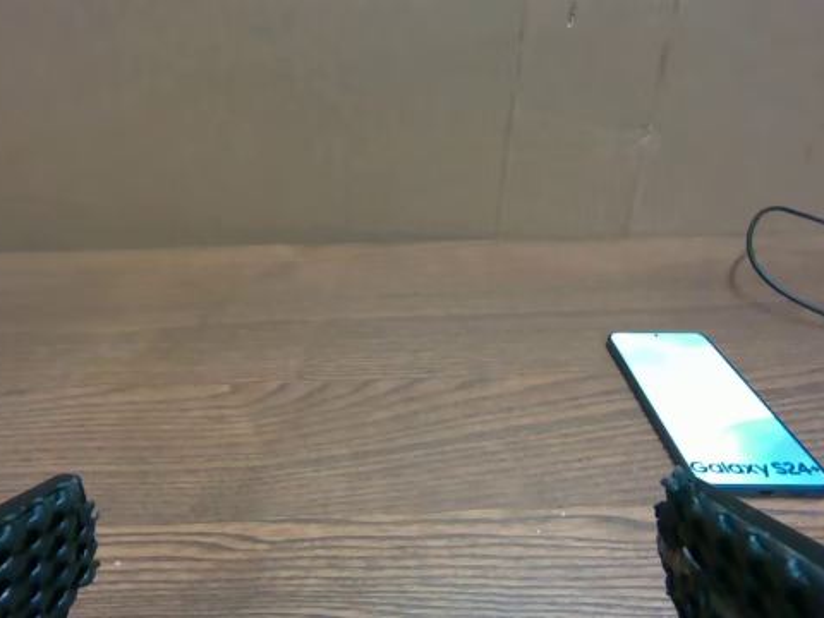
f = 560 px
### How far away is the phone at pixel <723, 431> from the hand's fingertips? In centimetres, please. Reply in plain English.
33.0 cm from the fingertips.

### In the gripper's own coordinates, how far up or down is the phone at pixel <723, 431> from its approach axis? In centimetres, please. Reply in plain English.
Move the gripper 14.2 cm down.

